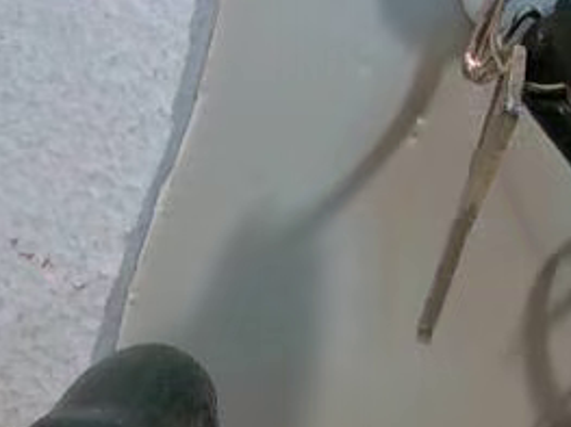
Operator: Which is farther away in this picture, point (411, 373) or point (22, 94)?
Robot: Point (411, 373) sits farther back.
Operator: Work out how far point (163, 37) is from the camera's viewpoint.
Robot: It's about 0.167 m away.
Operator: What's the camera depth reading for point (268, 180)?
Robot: Roughly 0.175 m.
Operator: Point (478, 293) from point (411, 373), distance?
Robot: Around 0.023 m, point to point.
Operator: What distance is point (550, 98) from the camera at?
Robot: 0.151 m, roughly.
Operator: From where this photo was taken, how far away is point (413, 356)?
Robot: Roughly 0.189 m from the viewpoint.
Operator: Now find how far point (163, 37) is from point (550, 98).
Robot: Approximately 0.070 m.
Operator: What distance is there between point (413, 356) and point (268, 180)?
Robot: Estimated: 0.050 m.
